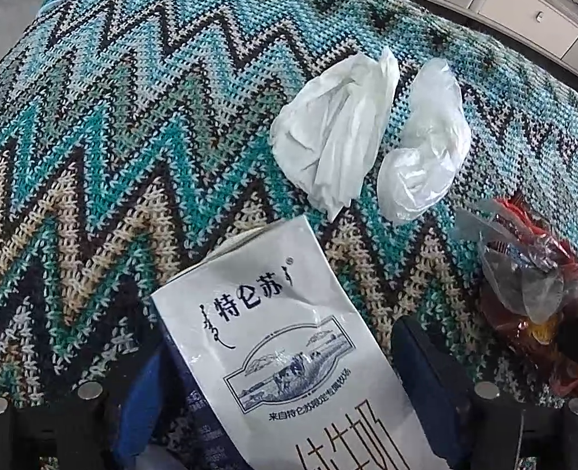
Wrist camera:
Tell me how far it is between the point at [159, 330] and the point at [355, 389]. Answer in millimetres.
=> 61
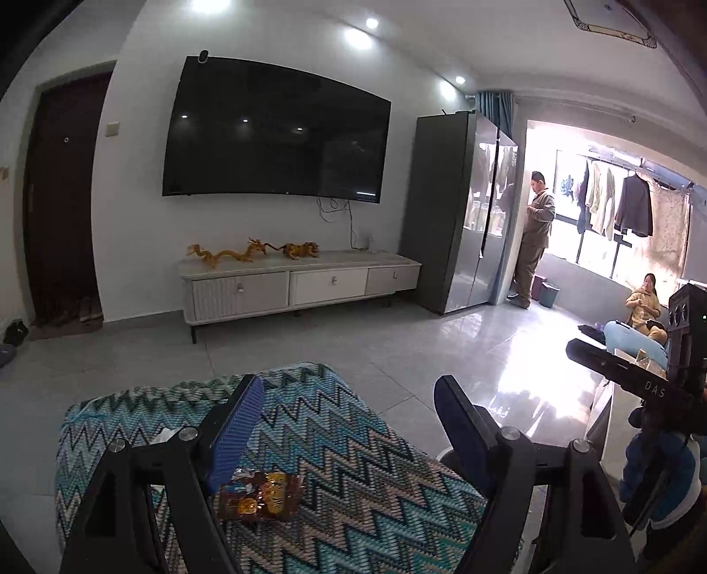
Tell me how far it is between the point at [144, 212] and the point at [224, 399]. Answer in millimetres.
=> 1370
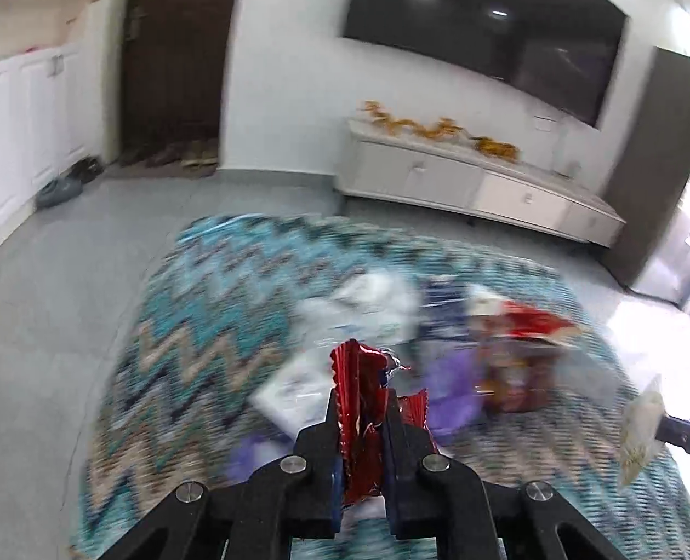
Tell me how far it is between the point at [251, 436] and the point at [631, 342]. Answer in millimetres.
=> 1790
